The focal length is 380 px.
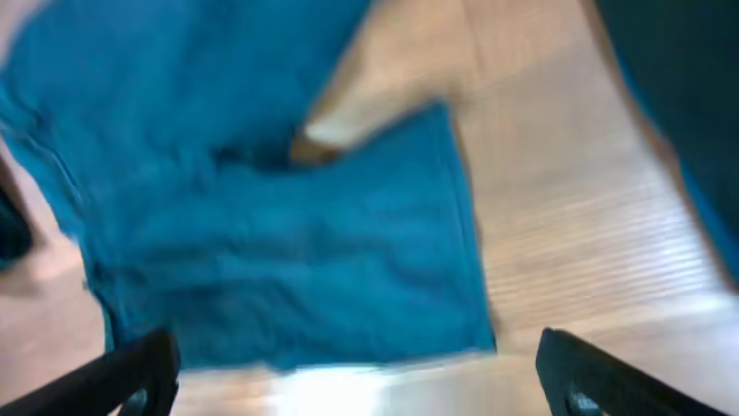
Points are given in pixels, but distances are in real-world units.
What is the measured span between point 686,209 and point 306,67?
0.332 meters

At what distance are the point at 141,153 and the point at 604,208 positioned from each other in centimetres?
46.1

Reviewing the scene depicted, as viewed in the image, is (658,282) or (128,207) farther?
(128,207)

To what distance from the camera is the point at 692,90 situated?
0.257 m

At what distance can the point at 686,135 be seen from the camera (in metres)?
0.265

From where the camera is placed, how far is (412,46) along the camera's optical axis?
0.309 m

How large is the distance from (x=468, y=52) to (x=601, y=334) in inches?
10.67

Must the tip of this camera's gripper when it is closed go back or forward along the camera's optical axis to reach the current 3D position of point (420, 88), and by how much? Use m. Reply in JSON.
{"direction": "forward", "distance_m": 0.222}

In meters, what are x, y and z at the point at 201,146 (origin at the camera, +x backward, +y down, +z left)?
(-0.389, -0.063, 0.172)

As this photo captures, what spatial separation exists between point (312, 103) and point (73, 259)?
1.315 ft

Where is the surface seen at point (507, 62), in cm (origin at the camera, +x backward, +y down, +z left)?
(-29.4, -11.3, -11.2)

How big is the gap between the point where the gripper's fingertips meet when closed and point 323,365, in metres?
0.359

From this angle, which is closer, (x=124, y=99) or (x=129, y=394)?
(x=129, y=394)

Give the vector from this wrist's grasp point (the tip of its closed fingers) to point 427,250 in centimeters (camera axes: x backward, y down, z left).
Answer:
(-25.7, 0.6, -5.8)

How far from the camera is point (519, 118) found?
0.302 m

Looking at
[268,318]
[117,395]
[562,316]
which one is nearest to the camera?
[117,395]

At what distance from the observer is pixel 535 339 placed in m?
0.347

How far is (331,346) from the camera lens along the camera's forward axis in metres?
0.410

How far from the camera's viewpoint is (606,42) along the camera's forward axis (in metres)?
0.273

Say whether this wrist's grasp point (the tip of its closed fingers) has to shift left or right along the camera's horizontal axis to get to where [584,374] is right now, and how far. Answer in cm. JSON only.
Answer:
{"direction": "right", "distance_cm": 4.5}

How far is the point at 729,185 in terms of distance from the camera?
10.36 inches

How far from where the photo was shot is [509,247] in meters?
0.332

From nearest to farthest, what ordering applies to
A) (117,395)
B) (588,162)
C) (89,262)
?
(117,395) < (588,162) < (89,262)

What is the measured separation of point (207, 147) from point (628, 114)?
379 millimetres

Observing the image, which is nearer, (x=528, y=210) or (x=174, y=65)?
(x=528, y=210)

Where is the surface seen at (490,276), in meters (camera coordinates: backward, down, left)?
(-0.344, 0.064, -0.114)

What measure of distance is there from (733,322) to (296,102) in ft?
1.351
